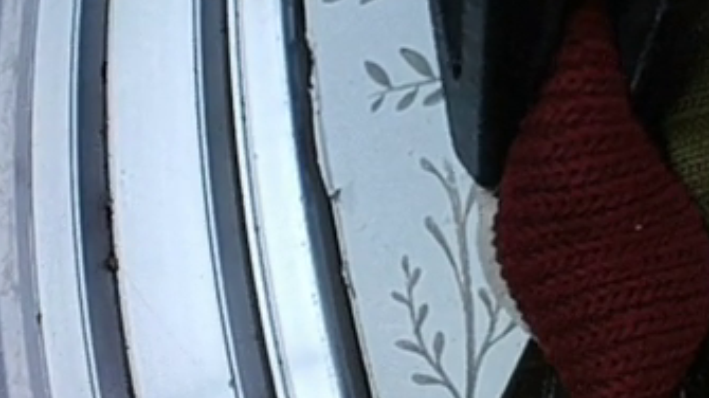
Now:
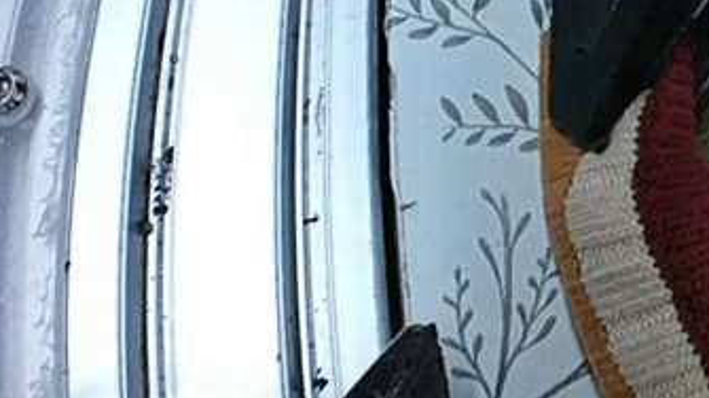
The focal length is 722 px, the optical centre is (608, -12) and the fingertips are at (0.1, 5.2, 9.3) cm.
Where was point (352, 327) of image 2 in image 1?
[298, 340]
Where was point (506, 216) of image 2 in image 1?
[454, 186]
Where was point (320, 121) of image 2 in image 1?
[249, 118]
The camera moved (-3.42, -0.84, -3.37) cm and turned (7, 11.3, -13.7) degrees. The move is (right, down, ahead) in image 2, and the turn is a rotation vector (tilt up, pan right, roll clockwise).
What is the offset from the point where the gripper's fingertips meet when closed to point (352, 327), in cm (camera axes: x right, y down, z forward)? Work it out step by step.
In image 1: (298, 340)
Lens distortion: too large to triangulate
Estimated depth ≈ 11.2 cm
Right of the camera ≈ -4.5 cm
Down from the camera ≈ 5.9 cm
Offset = (right, down, depth) - fingertips = (-4.5, 5.9, 11.2) - (0.1, 5.2, 9.3) = (-4.6, 0.7, 1.9) cm
Between the fingers? maybe
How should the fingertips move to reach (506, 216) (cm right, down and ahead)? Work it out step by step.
In image 1: (454, 186)
Lens distortion: small
Corrected for the turn = (454, 186) rotated by (-7, -11.3, 13.7) degrees = (227, 237)
Disparity in x = 227 - 506 = -279 px
Pixels from centre = 227 - 608 = -381 px
Depth = (focal length × move right - pixels from centre × move ahead) / disparity = (722 × (-3.42) - (-381) × (-3.37)) / (-279) = (-2469.24 - 1283.97) / (-279) = -3753.21 / (-279) = 13.5 cm
Right of the camera ≈ -2.0 cm
Down from the camera ≈ 4.4 cm
Offset = (right, down, depth) - fingertips = (-2.0, 4.4, 13.5) - (0.1, 5.2, 9.3) = (-2.1, -0.8, 4.2) cm
Between the fingers? no
